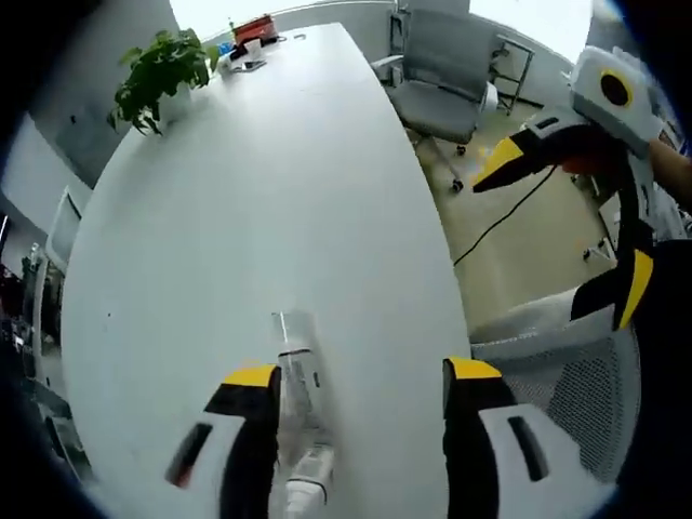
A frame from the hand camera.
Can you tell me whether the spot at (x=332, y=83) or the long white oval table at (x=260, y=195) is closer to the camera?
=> Pretty sure it's the long white oval table at (x=260, y=195).
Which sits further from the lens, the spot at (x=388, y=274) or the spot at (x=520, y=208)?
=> The spot at (x=520, y=208), I'd say.
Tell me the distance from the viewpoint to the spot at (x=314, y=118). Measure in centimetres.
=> Maybe 35.3 cm.
